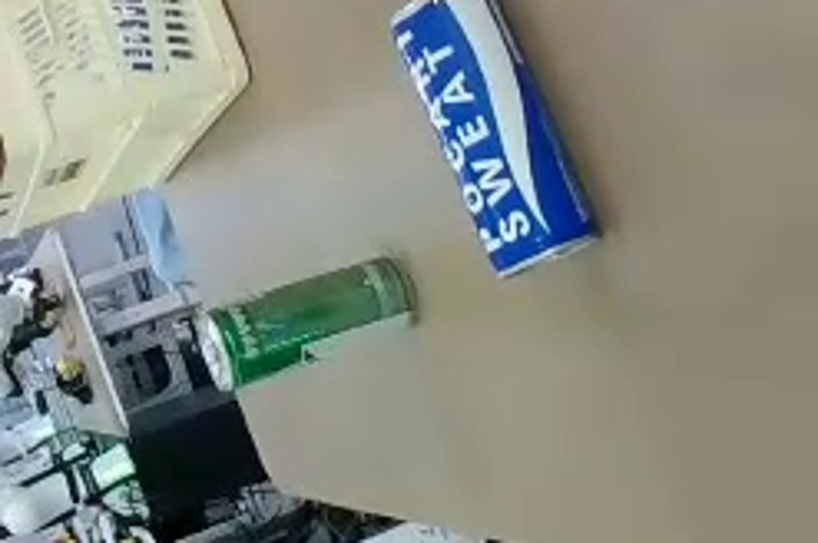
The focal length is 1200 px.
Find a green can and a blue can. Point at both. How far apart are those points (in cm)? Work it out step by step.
Green can: at (303, 316), depth ≈ 72.0 cm
Blue can: at (491, 127), depth ≈ 51.1 cm
Offset in the image plane ≈ 11.4 cm
Depth offset = 72.0 − 51.1 = 20.9 cm
Total distance = √(offset in the image plane² + depth offset²) = √(11.4² + 20.9²) = 23.8 cm
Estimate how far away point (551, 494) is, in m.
0.666
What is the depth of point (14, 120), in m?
0.779
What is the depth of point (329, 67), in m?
0.719
